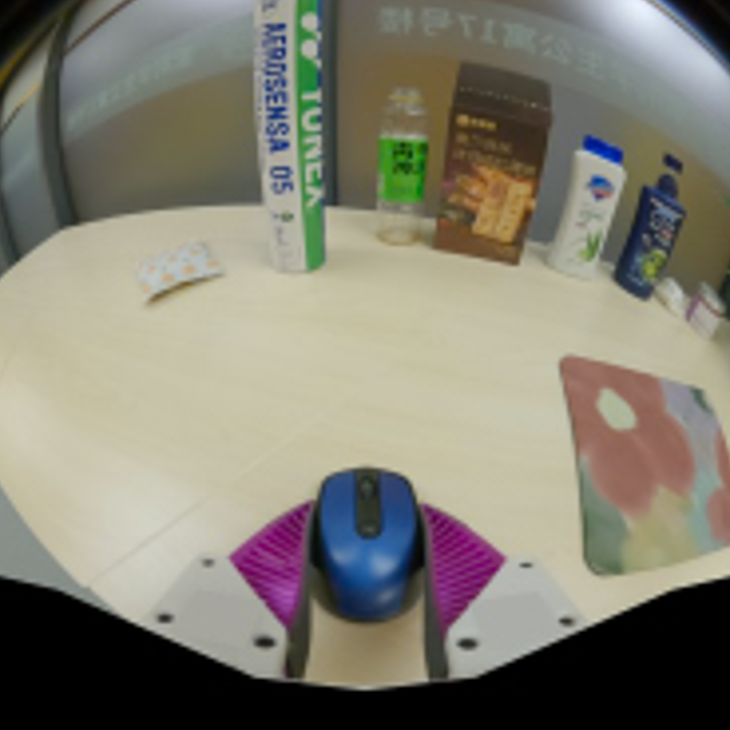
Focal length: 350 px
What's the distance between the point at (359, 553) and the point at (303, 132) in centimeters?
33.3 centimeters.
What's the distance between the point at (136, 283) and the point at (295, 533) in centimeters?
42.5 centimeters.
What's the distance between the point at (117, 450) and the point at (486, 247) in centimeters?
45.4 centimeters.
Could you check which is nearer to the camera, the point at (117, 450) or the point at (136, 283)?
The point at (117, 450).
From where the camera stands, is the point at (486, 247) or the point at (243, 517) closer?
The point at (243, 517).
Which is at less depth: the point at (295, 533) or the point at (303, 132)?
The point at (295, 533).
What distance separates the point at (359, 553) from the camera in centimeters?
12.0 centimeters.
